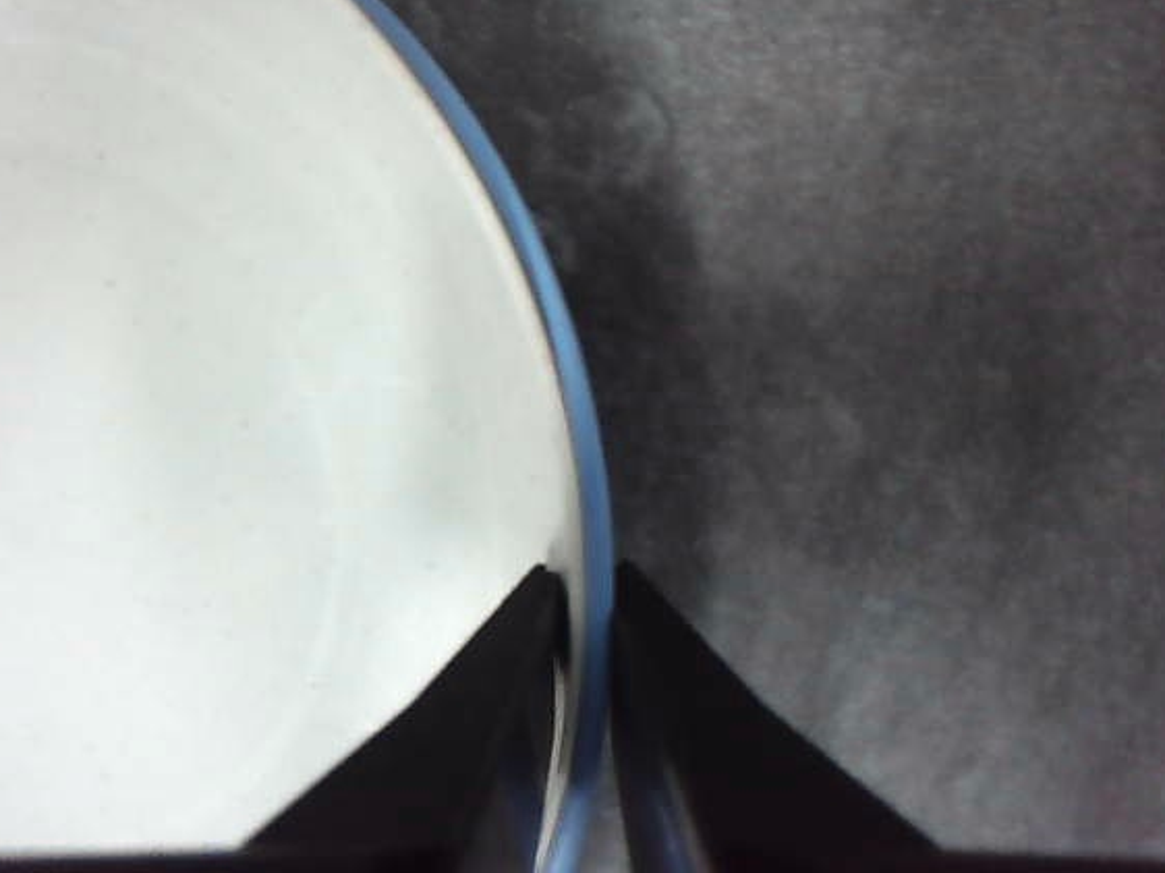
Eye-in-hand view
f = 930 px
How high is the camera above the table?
The camera is 13.7 cm above the table.

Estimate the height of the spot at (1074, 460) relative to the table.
Relative to the table, the height of the spot at (1074, 460) is 0.0 cm.

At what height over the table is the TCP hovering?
The tool tip's height over the table is 1.8 cm.

